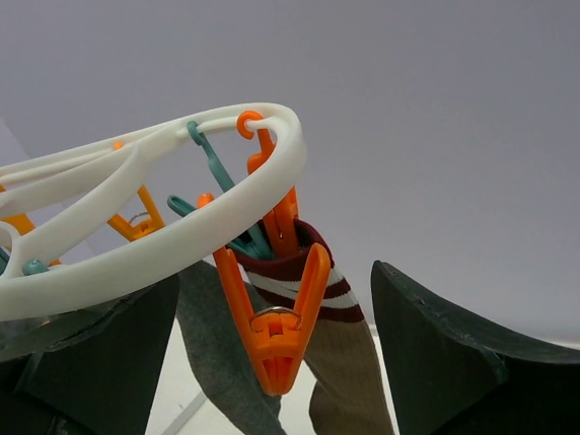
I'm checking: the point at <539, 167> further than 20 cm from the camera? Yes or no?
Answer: yes
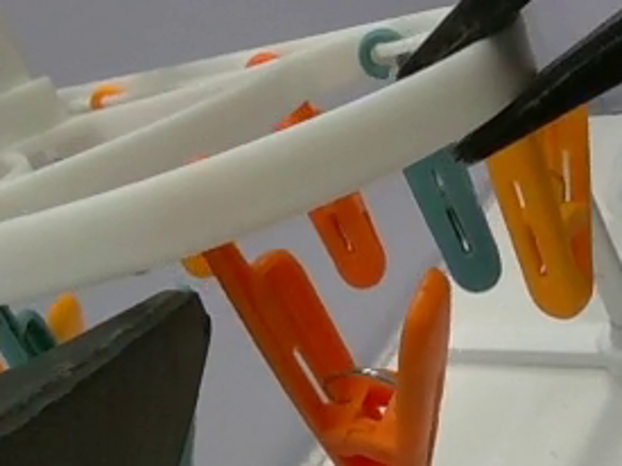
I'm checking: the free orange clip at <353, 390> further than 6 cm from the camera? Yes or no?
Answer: yes
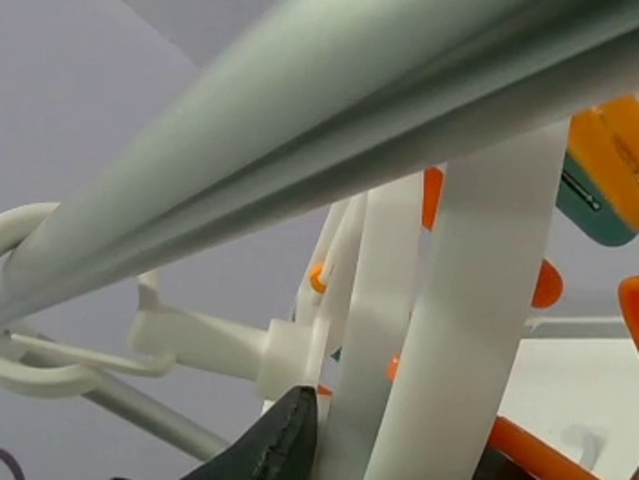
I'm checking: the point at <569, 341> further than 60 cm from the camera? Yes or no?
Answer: yes
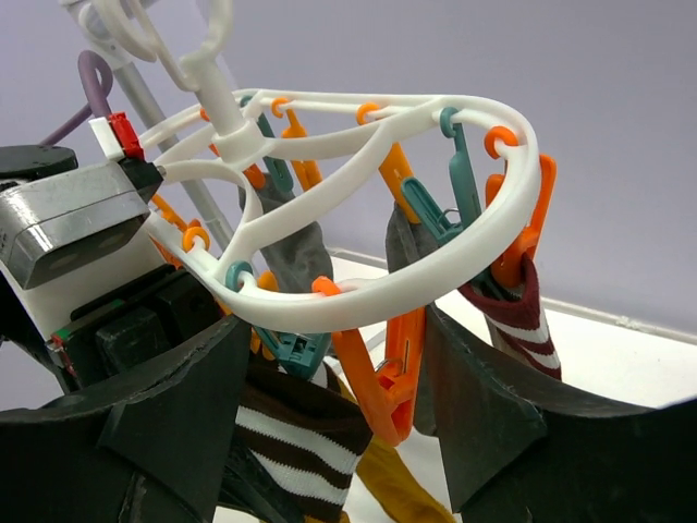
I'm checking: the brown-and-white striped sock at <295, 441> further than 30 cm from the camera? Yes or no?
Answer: no
